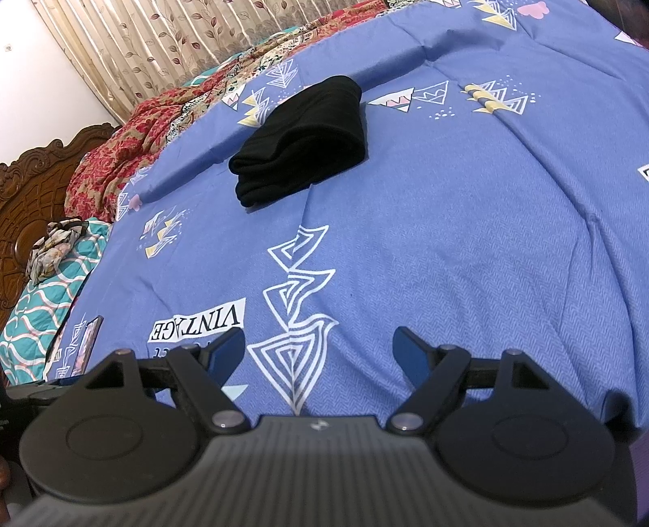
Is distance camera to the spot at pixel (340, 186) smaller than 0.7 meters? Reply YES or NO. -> YES
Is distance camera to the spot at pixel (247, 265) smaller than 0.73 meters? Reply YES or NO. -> YES
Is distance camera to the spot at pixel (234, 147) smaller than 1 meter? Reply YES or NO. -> YES
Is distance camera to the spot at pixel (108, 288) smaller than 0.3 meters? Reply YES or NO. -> NO
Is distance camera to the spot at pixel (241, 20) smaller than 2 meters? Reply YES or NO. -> YES
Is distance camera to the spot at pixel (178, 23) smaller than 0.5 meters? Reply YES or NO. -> NO
